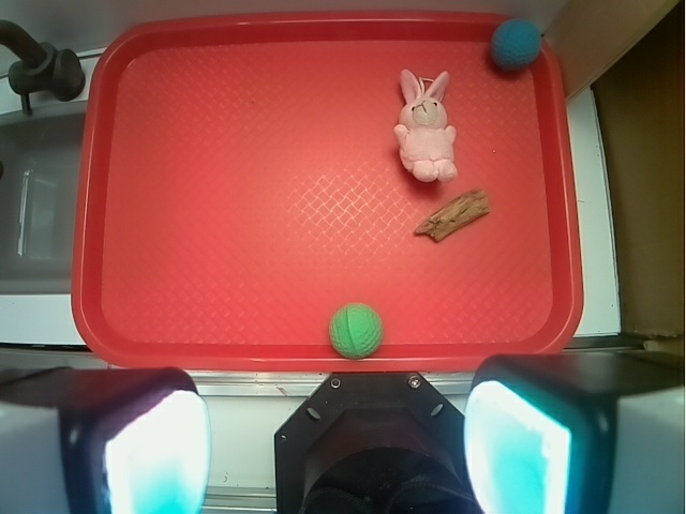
how far apart the surface at (223, 434) and the surface at (215, 428)
Report lengths in centimetres.
0.8

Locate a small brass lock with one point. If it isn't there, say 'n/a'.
n/a

How far does the camera sit from the tray near (213, 213), in centimetres? If it isn't there, say 'n/a'.
29.9

Where in the image can you see the bunny? If it isn't there, say 'n/a'.
(427, 126)

